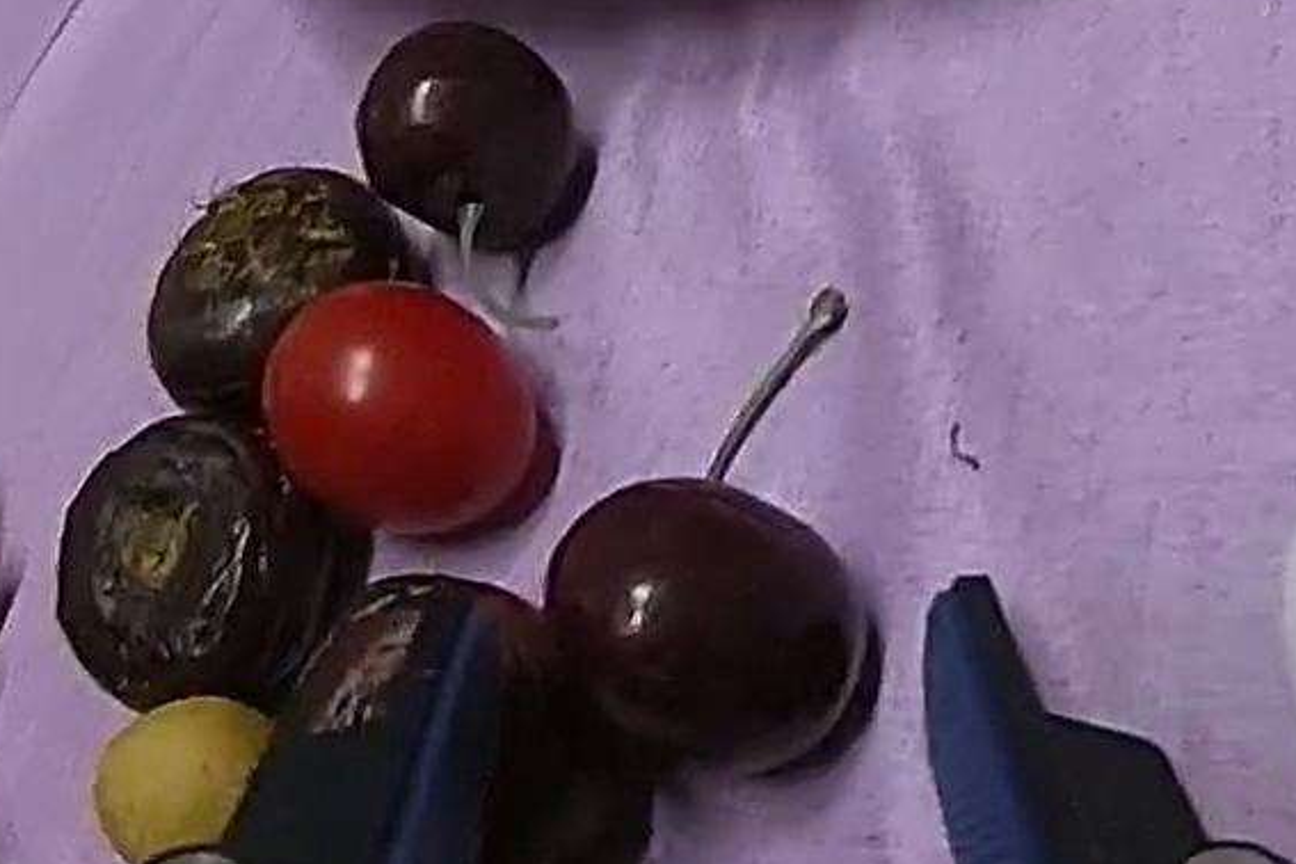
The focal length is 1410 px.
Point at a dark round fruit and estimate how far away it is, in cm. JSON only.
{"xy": [296, 232], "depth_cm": 18.2}
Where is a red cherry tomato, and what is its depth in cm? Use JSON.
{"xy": [396, 408], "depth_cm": 15.6}
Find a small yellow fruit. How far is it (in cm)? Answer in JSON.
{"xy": [168, 789], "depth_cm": 13.9}
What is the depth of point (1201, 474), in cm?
13.1
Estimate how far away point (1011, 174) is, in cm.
16.3
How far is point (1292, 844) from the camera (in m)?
0.107
